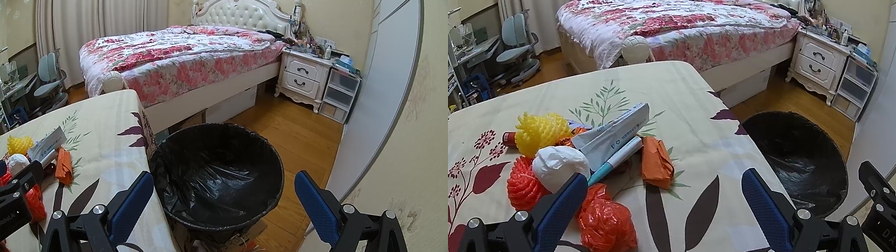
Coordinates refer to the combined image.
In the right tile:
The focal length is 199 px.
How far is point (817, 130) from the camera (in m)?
0.36
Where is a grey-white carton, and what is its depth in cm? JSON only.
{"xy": [615, 134], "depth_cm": 20.5}
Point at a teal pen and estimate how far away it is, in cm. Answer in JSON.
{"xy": [615, 160], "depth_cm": 19.3}
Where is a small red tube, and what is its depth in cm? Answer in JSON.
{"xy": [508, 139], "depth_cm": 23.3}
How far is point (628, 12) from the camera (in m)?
1.02
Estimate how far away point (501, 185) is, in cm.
19.2
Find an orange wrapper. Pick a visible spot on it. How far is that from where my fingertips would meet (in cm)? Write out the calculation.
Where the fingertips would meet: at (662, 170), depth ≈ 13.1 cm
Orange wrapper: at (656, 162), depth ≈ 20.5 cm
Forward = object depth - fingertip depth = 20.5 - 13.1 = 7.4 cm
Right of the fingertips ≈ -0.6 cm
Down from the fingertips ≈ 1.1 cm
Straight-line distance = √(forward² + right² + down²) = √(7.4² + (-0.6)² + 1.1²) = 7.5 cm
